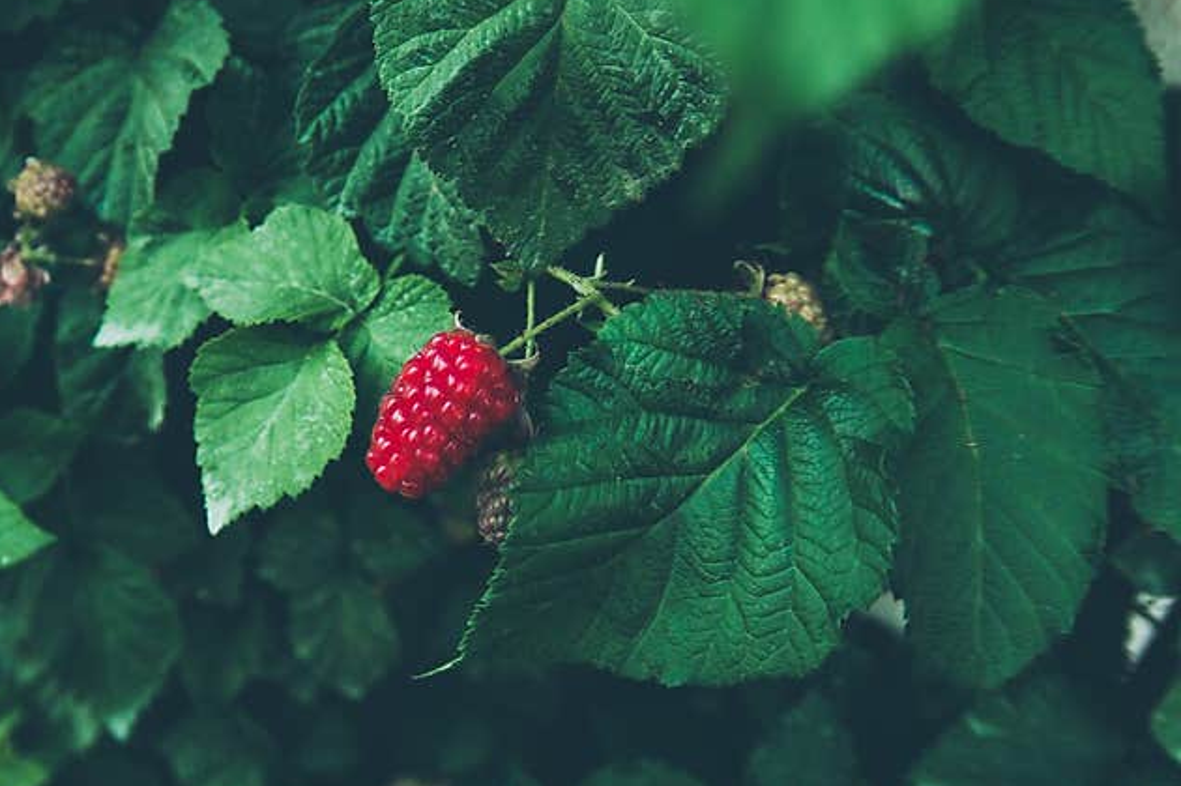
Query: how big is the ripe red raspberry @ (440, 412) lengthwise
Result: Somewhere around 1.0 inches.
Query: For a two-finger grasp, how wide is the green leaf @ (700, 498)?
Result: Maybe 2.2 inches.
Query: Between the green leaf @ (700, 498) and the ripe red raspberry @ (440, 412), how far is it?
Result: My estimate is 1.7 inches.
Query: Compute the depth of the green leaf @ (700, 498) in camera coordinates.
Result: 10.6 inches, roughly.
